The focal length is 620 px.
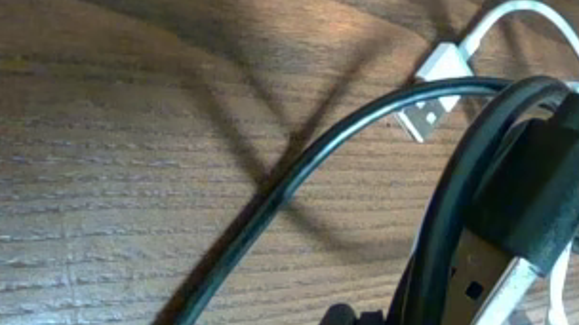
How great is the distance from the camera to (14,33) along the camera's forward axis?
0.12 metres

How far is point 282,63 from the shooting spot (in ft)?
0.47

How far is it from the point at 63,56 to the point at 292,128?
51 millimetres

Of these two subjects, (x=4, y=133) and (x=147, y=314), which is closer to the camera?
(x=4, y=133)

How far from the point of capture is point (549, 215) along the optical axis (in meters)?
0.08

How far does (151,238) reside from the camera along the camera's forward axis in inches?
5.30

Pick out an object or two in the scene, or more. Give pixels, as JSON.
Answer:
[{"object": "black cable", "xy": [433, 257]}]

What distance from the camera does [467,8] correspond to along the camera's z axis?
0.17 metres

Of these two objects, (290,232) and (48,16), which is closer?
(48,16)

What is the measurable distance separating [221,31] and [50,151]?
41 millimetres

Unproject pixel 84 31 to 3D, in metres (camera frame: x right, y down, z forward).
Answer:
(-0.037, -0.024, 0.120)

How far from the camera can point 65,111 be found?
0.398 feet

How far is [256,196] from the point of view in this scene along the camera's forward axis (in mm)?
146

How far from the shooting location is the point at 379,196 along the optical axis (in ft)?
0.54

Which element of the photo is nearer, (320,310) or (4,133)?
(4,133)

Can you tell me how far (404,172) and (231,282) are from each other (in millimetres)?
55

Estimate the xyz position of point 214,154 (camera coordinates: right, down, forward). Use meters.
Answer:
(-0.015, -0.002, 0.138)

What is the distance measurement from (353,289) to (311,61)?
0.06m
